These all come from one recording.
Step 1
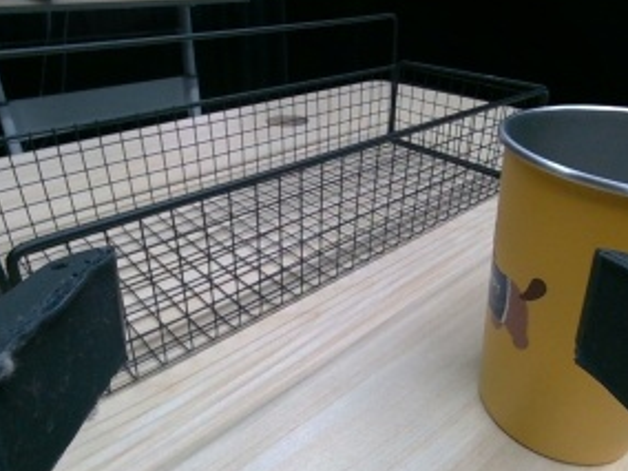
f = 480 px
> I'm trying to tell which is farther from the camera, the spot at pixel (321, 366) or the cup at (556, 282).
The spot at pixel (321, 366)
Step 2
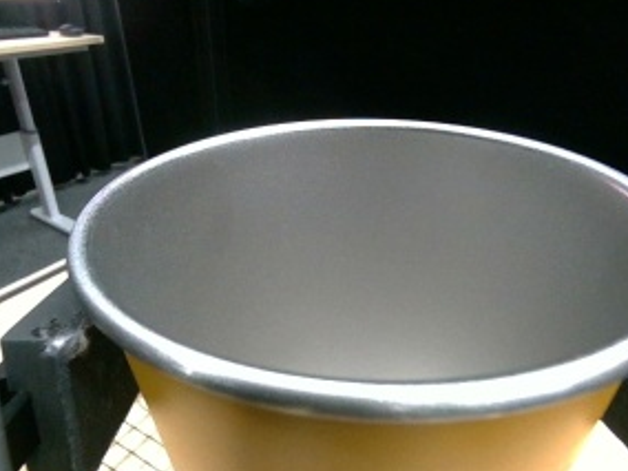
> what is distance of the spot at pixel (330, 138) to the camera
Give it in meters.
0.126 meters
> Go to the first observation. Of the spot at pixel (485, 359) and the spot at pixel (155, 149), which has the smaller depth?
The spot at pixel (485, 359)
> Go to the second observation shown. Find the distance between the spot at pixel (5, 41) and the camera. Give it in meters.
1.445 meters
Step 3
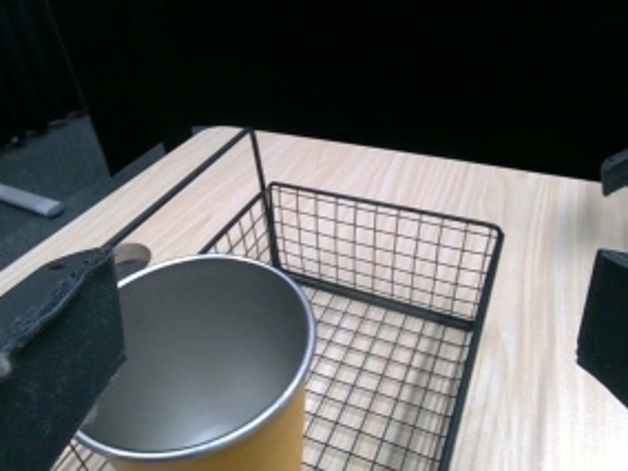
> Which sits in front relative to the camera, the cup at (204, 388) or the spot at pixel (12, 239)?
The cup at (204, 388)
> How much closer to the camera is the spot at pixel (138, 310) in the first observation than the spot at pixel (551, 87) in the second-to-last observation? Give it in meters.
0.760 meters
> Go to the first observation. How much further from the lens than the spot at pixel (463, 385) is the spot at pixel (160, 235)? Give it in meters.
0.112 meters
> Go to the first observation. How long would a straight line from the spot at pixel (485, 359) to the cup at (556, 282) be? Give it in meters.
0.061 meters
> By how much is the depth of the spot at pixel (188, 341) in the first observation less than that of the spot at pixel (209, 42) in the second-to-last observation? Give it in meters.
1.217 meters
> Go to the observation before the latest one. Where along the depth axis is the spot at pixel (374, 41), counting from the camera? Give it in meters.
1.201 meters
